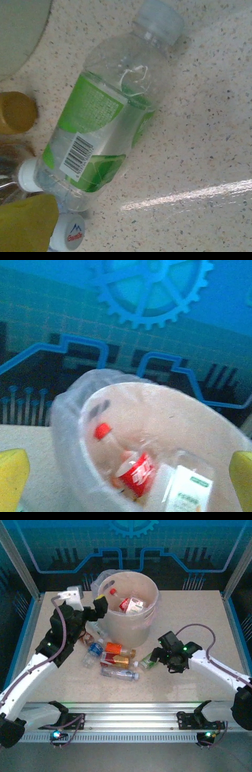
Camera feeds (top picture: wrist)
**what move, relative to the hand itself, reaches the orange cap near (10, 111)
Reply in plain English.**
Approximately 5.1in left, 0.2in up and 3.9in forward.

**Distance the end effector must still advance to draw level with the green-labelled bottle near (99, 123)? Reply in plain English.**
About 2.1in.

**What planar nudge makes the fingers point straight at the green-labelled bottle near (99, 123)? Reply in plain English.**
1.5in left and 0.6in up, roughly.

